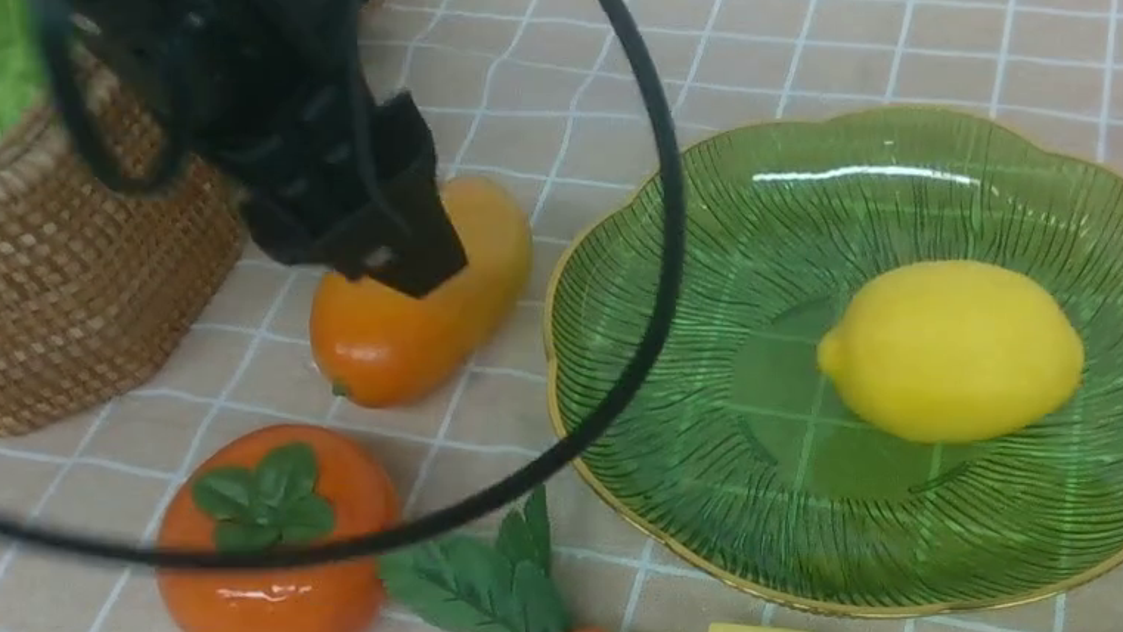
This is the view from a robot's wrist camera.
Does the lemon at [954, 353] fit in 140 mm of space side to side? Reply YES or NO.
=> YES
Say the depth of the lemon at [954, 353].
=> The lemon at [954, 353] sits about 455 mm away.
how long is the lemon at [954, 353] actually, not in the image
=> Looks like 92 mm.
